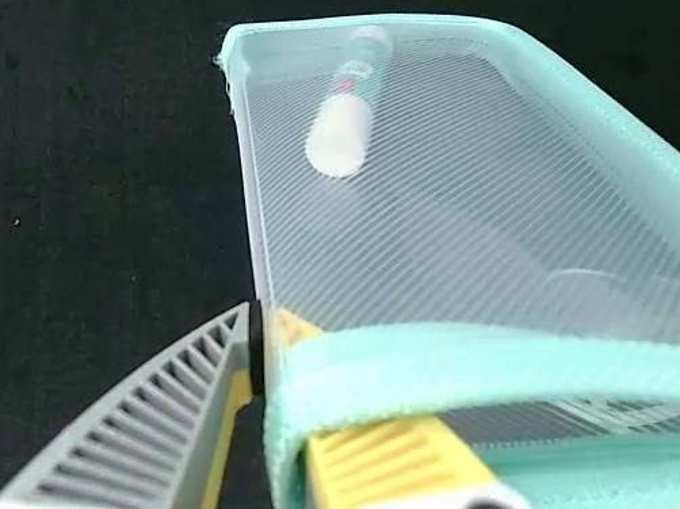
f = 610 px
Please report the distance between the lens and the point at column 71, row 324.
Approximately 25.2 cm.
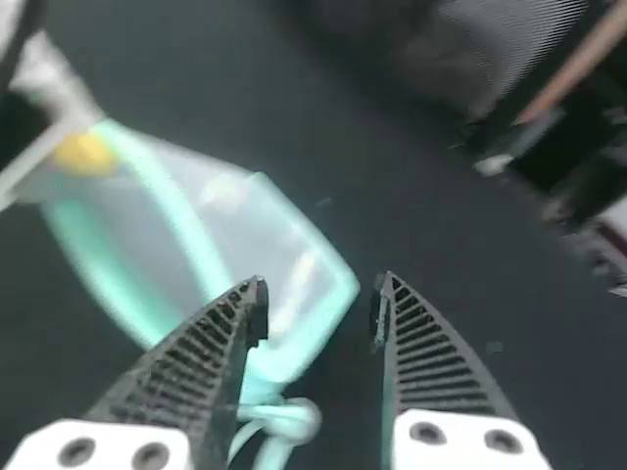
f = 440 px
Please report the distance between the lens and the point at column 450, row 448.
Approximately 7.4 cm.
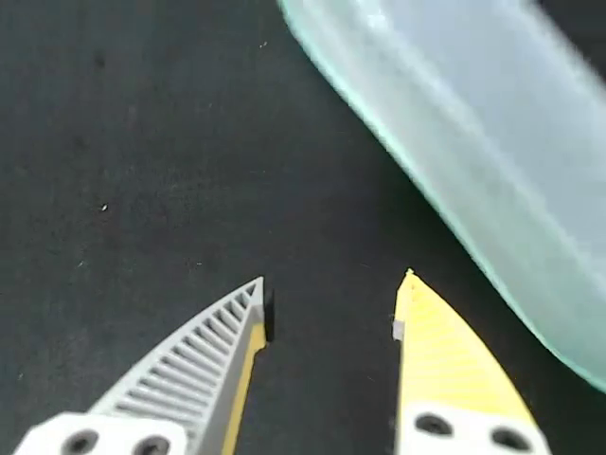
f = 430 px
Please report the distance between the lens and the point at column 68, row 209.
Approximately 22.4 cm.
